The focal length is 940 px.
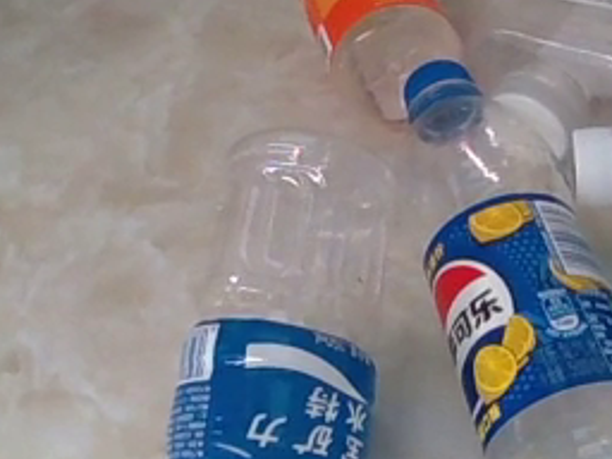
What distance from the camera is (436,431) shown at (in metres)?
0.331

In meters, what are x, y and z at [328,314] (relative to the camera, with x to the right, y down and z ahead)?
(0.008, 0.028, 0.309)

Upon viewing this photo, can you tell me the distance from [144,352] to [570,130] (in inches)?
7.47

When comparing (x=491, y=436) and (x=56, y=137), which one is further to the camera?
(x=56, y=137)

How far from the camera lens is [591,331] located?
0.906ft

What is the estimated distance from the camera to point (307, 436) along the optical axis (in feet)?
0.940

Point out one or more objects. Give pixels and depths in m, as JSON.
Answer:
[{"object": "blue-and-yellow-label bottle", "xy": [534, 331], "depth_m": 0.278}]

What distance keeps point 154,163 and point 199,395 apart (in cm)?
18.8

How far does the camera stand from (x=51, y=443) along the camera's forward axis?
1.198 feet

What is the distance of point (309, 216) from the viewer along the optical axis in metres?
0.319

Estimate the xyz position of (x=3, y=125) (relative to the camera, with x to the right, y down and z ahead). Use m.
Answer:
(-0.160, -0.055, 0.504)

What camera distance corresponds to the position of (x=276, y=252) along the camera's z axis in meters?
0.311

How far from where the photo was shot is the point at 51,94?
512 mm

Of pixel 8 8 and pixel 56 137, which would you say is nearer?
pixel 56 137

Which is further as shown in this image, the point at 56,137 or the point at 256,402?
the point at 56,137

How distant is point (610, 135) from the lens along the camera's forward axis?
340 millimetres

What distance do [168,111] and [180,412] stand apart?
0.219 metres

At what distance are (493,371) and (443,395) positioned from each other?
61 mm
